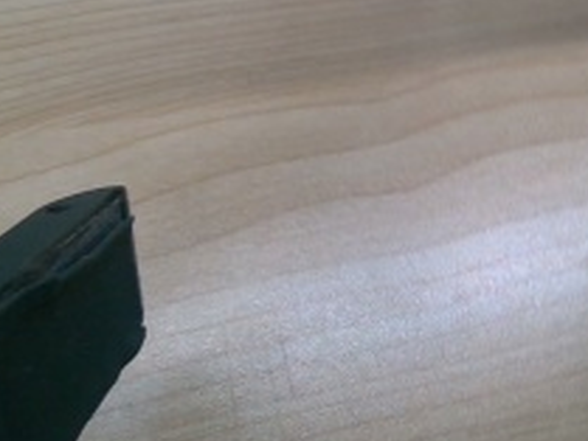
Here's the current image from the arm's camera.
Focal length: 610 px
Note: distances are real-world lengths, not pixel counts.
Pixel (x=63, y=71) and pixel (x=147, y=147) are 1.3 in apart.
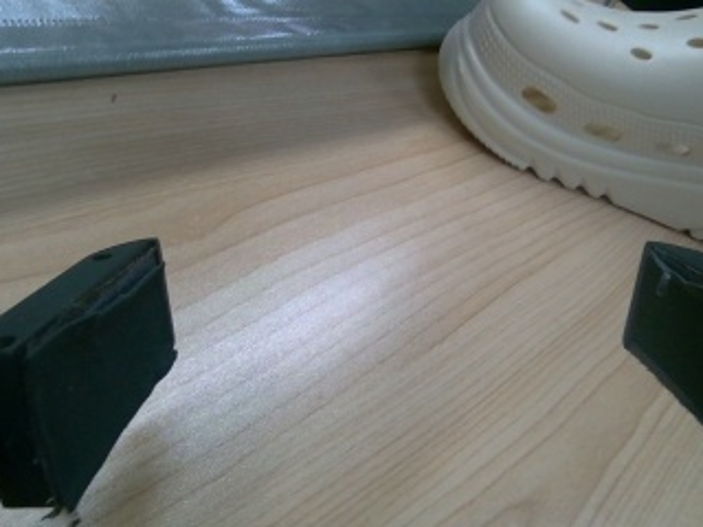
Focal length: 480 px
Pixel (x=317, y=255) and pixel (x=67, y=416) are 4.4 in apart.
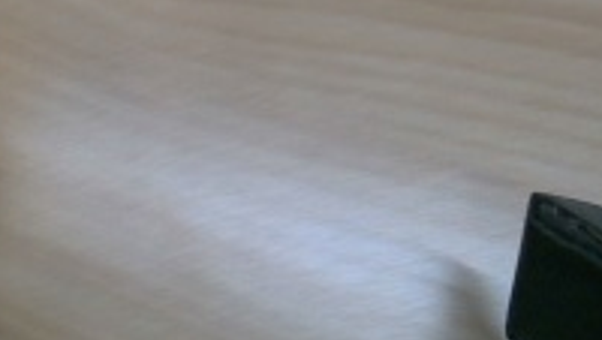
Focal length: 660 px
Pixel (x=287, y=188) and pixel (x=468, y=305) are 1.4 in apart.
